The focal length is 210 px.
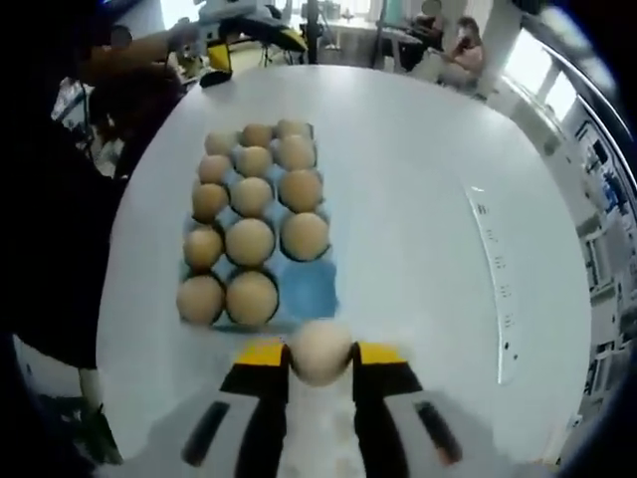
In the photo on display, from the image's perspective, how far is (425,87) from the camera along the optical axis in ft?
1.36

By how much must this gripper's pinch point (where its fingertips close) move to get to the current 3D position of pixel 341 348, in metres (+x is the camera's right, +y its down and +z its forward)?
(-0.001, -0.002, -0.028)

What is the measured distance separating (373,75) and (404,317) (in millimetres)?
574

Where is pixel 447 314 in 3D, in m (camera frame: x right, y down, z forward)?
(0.135, 0.073, 0.186)

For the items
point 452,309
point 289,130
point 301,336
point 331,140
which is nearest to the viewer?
point 301,336

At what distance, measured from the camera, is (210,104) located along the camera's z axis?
1.074ft

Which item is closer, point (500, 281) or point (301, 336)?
point (301, 336)

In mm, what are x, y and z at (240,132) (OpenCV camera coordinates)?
(-108, -151, 237)

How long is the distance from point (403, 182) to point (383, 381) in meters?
0.24

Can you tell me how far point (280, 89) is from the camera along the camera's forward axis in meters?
0.34

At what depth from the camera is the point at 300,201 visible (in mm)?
180

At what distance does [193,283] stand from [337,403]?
0.486ft

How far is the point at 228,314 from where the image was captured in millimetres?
150

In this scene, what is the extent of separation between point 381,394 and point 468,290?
202 millimetres

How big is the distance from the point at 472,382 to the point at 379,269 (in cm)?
18.2

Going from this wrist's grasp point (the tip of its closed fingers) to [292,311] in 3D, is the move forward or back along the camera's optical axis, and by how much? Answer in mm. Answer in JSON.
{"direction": "forward", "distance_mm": 30}

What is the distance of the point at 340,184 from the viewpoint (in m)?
0.24

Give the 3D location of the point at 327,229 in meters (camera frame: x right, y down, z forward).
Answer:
(0.006, -0.013, 0.170)

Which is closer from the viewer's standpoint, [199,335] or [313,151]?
[199,335]

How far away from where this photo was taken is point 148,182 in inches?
9.41

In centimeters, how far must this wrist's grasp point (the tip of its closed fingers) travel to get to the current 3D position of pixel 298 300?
4.7

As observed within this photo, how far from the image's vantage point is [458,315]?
0.607 feet

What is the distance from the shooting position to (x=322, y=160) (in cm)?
25.6

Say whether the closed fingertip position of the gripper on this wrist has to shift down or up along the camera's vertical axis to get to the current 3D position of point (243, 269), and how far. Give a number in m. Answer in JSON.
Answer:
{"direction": "up", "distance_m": 0.036}

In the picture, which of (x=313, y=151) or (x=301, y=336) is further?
(x=313, y=151)

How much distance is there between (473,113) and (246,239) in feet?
2.20

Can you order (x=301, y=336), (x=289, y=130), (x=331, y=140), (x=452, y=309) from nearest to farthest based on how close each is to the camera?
(x=301, y=336), (x=452, y=309), (x=289, y=130), (x=331, y=140)
